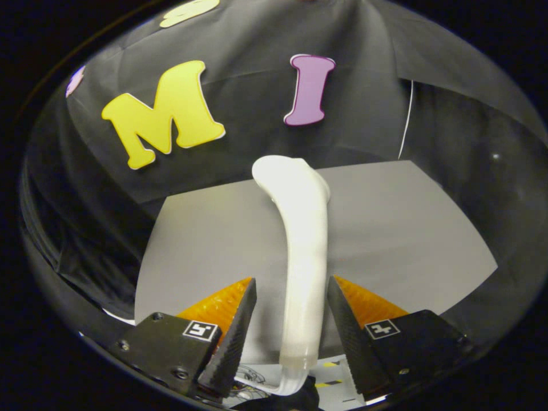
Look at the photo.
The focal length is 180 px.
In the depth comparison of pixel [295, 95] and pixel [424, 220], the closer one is pixel [424, 220].
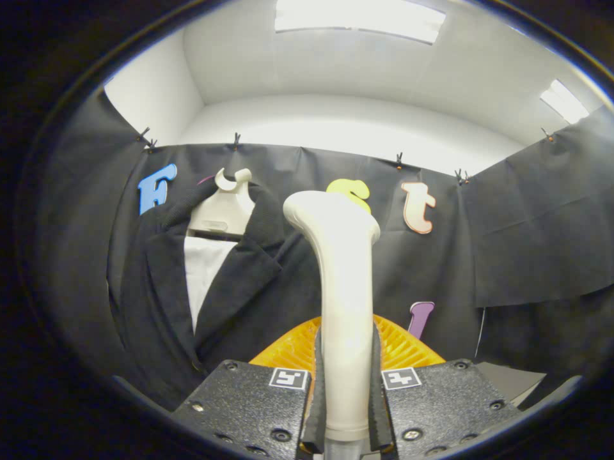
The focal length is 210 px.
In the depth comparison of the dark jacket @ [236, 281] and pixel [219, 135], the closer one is the dark jacket @ [236, 281].
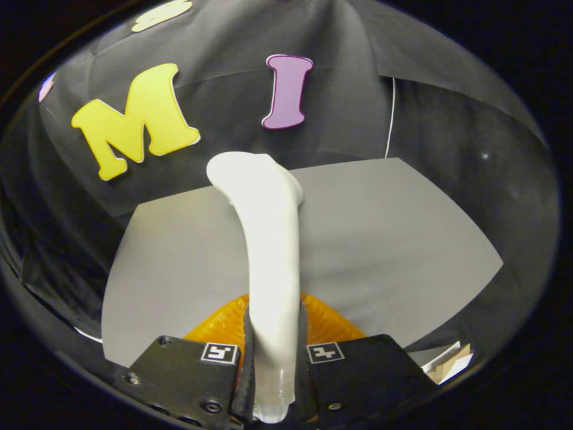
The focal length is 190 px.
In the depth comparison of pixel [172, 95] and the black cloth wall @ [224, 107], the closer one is pixel [172, 95].
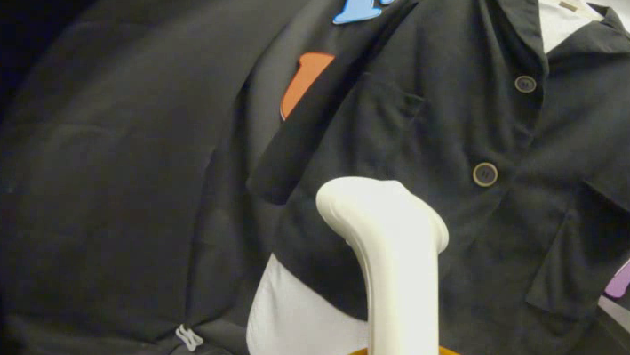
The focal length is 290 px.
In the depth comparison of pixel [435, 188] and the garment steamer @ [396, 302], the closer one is the garment steamer @ [396, 302].
